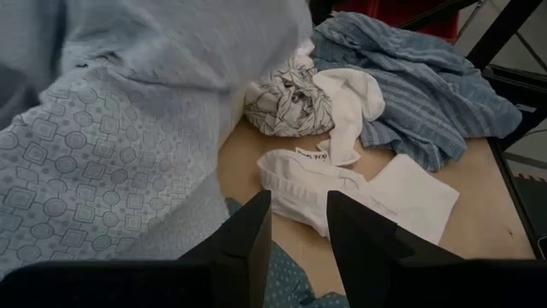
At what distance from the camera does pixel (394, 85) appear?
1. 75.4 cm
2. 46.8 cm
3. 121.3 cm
2
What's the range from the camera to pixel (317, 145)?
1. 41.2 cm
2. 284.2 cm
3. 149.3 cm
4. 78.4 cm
1
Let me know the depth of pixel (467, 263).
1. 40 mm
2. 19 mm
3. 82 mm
1
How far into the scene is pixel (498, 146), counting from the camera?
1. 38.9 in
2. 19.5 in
2
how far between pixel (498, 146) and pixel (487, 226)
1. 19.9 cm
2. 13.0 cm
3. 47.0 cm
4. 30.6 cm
1
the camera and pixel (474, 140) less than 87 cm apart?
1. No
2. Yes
2
